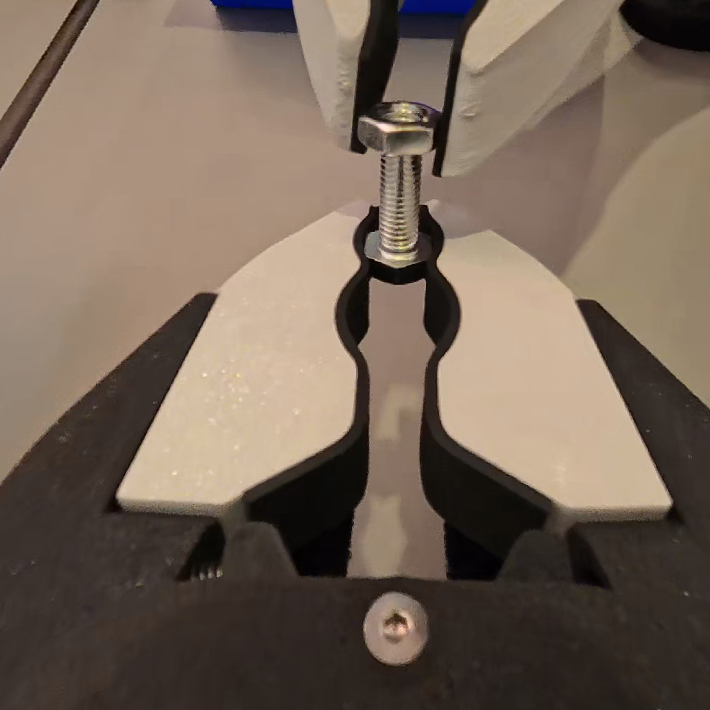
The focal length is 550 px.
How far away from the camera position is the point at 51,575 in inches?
2.56

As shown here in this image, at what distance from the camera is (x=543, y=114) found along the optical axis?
29.3cm

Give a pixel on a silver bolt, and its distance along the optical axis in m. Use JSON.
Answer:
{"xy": [397, 199], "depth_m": 0.100}

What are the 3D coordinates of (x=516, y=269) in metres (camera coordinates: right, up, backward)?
(0.031, 0.017, -0.100)

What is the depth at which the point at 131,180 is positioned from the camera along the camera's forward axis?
342mm

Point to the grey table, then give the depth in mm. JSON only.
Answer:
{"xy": [101, 188], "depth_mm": 345}

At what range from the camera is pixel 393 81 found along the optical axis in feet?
1.07

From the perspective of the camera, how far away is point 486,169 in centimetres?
29.3

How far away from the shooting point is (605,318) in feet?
0.29

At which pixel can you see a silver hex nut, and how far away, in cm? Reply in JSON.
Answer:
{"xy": [397, 131], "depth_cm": 8.7}

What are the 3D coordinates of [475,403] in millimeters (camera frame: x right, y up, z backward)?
(17, -6, -78)

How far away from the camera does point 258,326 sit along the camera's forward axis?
91 mm

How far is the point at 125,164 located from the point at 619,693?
37.2 centimetres

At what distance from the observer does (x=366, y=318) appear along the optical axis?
0.11 meters
